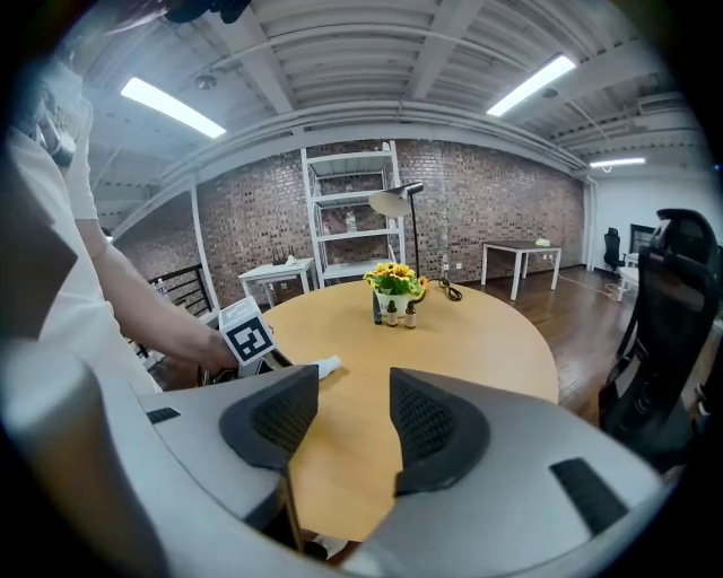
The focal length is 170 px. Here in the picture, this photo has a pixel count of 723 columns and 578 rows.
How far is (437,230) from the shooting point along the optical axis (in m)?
2.442

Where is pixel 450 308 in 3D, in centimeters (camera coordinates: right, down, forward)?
(33.4, 9.6, 56.3)

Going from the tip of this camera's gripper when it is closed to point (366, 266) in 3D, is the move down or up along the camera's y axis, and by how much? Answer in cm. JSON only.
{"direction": "up", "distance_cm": 24.1}

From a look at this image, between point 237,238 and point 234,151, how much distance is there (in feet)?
4.828

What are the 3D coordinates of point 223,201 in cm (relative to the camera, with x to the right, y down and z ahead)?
(-222.1, -133.6, 223.1)

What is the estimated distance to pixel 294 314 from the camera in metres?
0.677

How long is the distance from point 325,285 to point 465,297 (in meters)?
2.167

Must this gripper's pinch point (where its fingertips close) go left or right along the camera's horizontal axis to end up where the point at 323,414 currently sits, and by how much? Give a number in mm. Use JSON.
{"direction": "left", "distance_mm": 53}

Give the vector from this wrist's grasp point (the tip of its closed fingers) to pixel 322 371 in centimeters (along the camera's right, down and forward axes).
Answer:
(-6.9, 14.4, 23.5)

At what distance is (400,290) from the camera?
0.527 meters

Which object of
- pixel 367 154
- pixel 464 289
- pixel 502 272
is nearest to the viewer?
pixel 464 289

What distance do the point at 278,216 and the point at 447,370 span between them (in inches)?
107.93

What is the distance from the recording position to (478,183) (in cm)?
222.6

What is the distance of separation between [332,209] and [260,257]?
139.1cm

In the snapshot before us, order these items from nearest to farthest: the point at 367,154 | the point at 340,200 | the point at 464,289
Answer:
the point at 464,289, the point at 367,154, the point at 340,200

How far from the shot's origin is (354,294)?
830 millimetres

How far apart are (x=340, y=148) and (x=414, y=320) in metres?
2.664

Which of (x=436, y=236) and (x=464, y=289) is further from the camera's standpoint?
(x=436, y=236)

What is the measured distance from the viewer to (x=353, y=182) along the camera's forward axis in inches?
87.86

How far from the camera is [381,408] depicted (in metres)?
0.259

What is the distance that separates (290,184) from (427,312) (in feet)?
8.498

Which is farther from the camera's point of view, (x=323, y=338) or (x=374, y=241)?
(x=374, y=241)

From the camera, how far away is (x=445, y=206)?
7.675 ft

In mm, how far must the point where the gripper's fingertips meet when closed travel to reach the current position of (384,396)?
245

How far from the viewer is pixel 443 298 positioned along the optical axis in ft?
2.134

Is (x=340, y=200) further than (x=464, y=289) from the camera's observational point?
Yes

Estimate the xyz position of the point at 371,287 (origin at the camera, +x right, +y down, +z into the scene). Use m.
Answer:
(0.073, 0.028, 0.892)
